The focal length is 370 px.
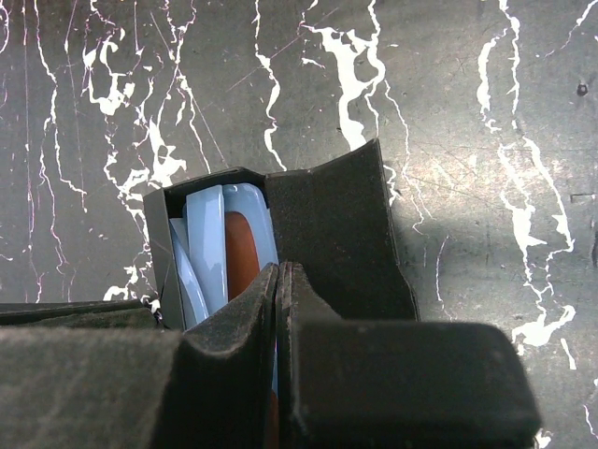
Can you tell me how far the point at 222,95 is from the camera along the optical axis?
0.175m

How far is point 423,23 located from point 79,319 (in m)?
0.183

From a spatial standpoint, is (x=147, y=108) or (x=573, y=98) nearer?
(x=573, y=98)

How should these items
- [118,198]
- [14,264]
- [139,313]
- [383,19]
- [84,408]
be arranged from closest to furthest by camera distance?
[84,408] → [383,19] → [139,313] → [118,198] → [14,264]

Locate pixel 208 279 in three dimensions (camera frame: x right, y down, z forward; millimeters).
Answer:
(-36, 20, 146)

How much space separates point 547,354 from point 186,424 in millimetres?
147

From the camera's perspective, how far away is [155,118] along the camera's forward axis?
0.614 feet

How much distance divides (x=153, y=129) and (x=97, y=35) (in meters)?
0.067

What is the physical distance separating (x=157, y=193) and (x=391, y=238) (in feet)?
0.317

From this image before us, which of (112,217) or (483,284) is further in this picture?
(112,217)

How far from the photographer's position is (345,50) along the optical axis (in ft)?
0.516

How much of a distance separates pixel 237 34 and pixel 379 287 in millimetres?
133

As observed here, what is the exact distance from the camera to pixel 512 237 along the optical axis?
13.8cm

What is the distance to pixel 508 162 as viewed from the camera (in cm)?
13.8

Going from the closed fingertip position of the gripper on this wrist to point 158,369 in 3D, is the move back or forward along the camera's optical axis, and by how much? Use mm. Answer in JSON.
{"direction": "back", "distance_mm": 118}

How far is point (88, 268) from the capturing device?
201mm

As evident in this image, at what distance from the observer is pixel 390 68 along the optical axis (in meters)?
0.151

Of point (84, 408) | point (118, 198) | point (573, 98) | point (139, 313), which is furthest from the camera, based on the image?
point (118, 198)

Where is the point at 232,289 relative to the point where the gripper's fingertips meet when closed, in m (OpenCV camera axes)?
(-0.021, 0.009, 0.008)

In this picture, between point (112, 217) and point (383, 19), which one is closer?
point (383, 19)

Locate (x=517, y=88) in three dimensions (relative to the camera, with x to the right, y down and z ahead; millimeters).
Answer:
(82, -53, 137)

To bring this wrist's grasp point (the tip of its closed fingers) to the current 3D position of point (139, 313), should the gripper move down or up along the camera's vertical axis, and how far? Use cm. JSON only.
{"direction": "down", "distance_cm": 2.4}

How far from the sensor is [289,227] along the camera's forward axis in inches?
6.25

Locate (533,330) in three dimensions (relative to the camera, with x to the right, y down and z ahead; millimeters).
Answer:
(87, 38, 136)

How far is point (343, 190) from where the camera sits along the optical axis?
15.4 cm

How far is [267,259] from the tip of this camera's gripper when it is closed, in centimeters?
1.0

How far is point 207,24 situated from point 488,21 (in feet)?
0.410
